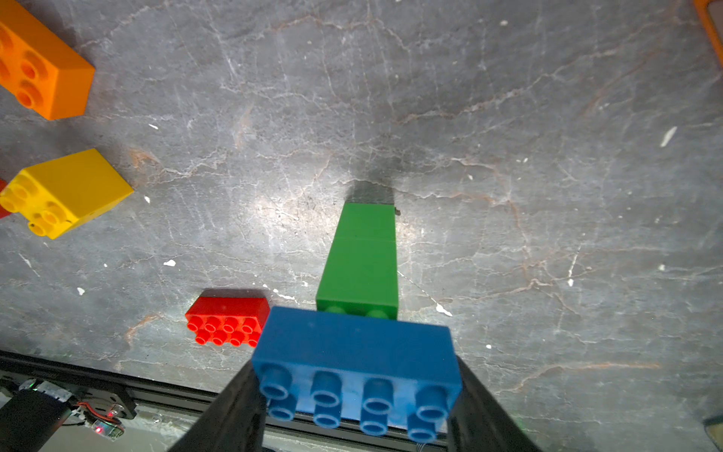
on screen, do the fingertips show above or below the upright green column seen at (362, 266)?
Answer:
Below.
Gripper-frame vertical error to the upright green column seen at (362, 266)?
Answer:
Up by 2.4 centimetres.
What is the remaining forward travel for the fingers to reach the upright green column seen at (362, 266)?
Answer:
2.9 centimetres.
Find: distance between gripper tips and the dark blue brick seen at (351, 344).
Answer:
2.0 centimetres.
